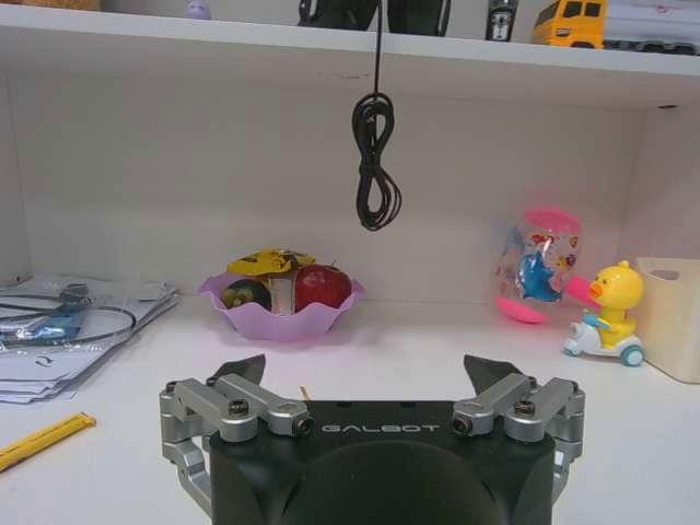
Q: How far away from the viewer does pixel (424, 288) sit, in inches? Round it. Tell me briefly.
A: The estimated depth of pixel (424, 288) from the camera is 28in.
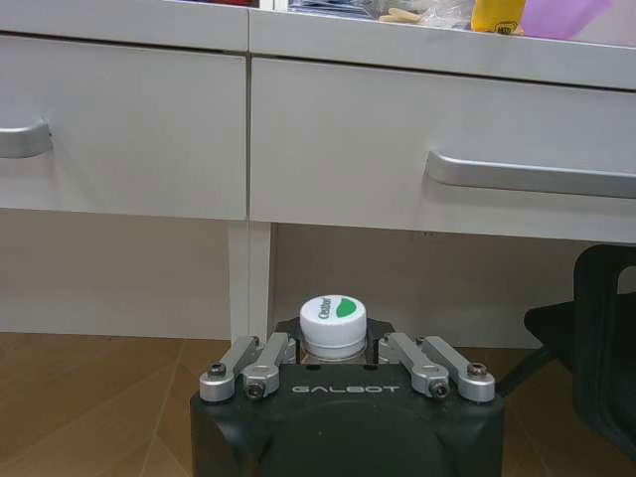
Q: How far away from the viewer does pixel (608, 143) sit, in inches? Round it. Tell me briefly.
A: The estimated depth of pixel (608, 143) from the camera is 12in.
